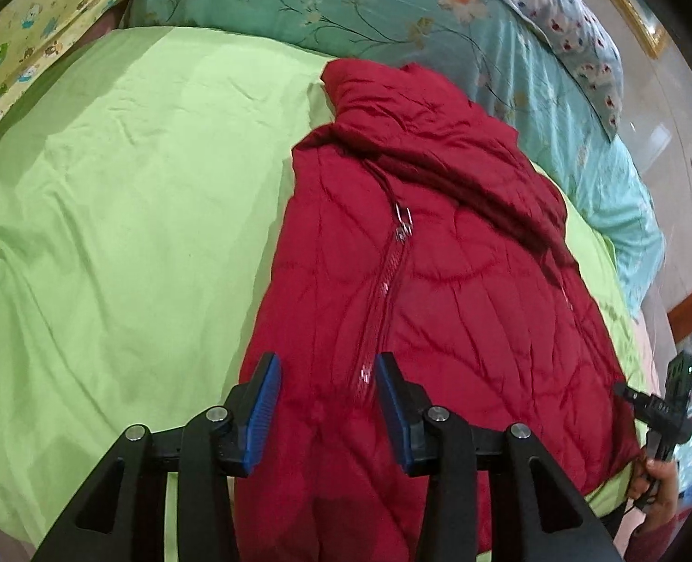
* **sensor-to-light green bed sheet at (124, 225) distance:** 15 cm
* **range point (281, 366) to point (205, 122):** 25 cm
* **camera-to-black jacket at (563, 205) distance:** Not in frame
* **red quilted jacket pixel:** (457, 280)
